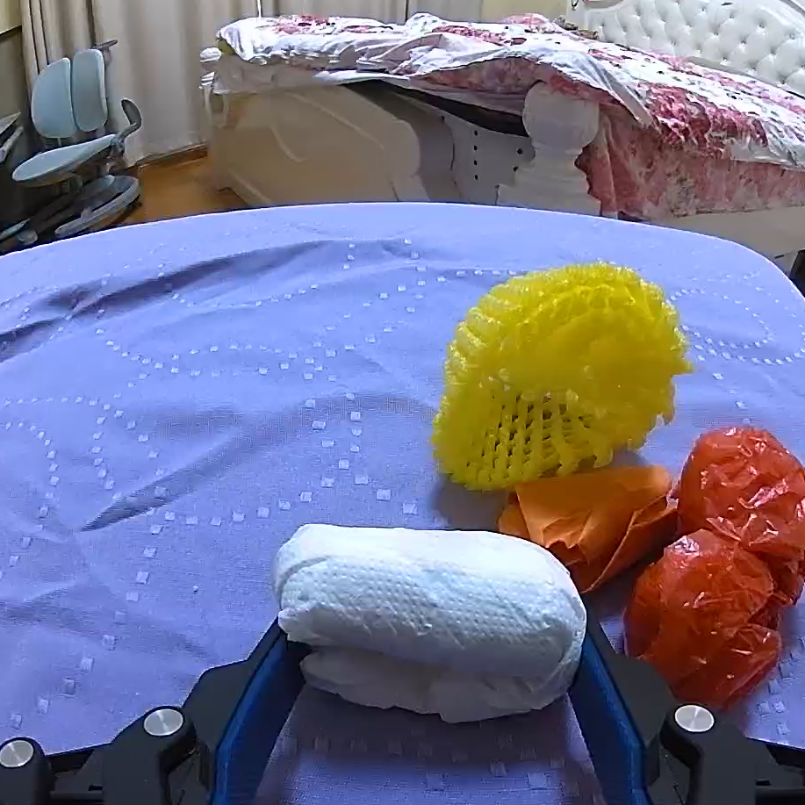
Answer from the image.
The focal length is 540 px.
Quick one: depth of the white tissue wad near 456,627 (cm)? About 9.4 centimeters.
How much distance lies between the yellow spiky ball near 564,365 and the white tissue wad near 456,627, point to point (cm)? Roughly 6.6 centimeters in a straight line.
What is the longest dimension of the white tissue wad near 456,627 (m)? I'd say 0.058 meters.
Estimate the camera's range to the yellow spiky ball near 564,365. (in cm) The depth is 12.2 centimeters.
